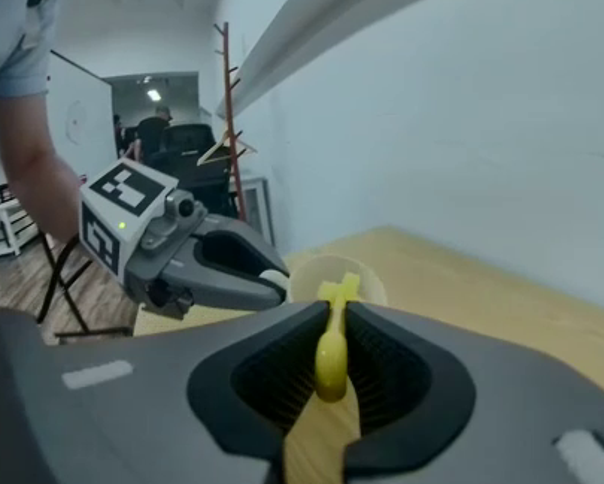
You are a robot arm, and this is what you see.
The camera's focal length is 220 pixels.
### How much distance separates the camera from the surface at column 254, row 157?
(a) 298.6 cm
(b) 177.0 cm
(b) 177.0 cm

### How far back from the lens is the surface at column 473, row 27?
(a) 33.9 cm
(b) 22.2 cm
(b) 22.2 cm

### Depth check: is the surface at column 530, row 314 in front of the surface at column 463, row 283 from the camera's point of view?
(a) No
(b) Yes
(b) Yes

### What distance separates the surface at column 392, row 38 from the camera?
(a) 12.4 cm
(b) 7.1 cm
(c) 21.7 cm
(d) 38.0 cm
(d) 38.0 cm

